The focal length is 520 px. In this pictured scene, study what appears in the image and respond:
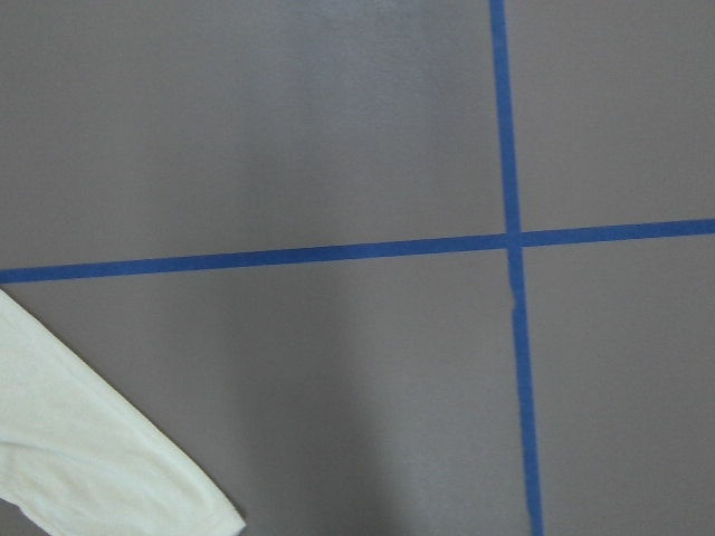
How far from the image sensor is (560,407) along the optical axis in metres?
0.343

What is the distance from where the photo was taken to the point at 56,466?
1.183 ft

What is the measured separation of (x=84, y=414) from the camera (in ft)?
1.178

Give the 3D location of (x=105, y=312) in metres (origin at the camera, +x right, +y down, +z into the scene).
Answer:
(-0.176, 0.032, 0.359)

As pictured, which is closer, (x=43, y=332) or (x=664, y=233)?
(x=664, y=233)

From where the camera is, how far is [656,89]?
13.27 inches

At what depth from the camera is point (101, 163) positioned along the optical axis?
0.359 m

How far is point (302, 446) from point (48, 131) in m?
0.282

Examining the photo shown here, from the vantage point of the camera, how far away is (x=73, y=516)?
0.359m

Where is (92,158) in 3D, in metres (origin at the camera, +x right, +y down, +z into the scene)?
(-0.186, -0.075, 0.359)

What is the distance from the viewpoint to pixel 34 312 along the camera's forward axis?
1.190 feet

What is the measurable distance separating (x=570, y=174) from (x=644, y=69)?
0.083m

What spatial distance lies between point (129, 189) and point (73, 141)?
5.3 centimetres

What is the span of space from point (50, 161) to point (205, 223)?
0.119 meters

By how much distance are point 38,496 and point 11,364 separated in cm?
9.5

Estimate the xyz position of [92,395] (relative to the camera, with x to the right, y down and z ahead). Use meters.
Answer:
(-0.185, 0.090, 0.359)

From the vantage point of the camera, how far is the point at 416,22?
34.6 cm

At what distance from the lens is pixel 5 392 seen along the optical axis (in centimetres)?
36.3

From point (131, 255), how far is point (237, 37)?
16.7cm
